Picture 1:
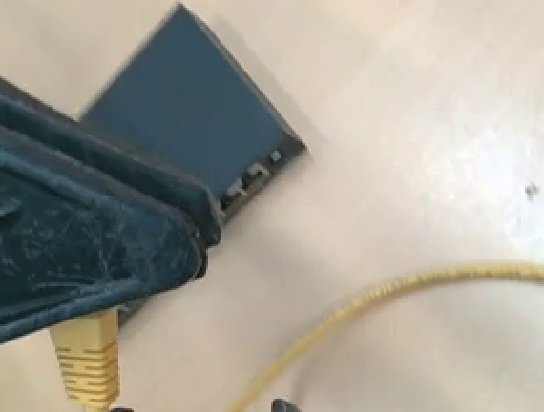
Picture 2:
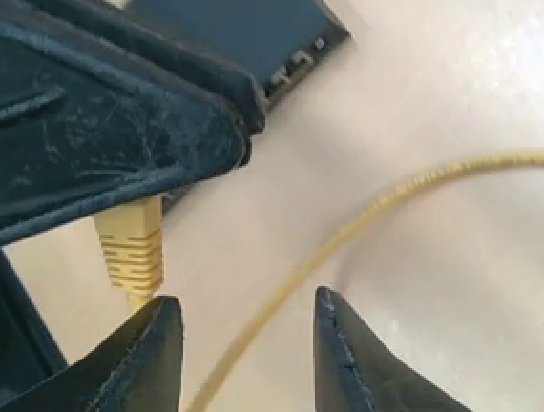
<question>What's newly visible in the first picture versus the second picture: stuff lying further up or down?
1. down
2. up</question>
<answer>2</answer>
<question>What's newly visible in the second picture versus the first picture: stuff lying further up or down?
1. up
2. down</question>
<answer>2</answer>
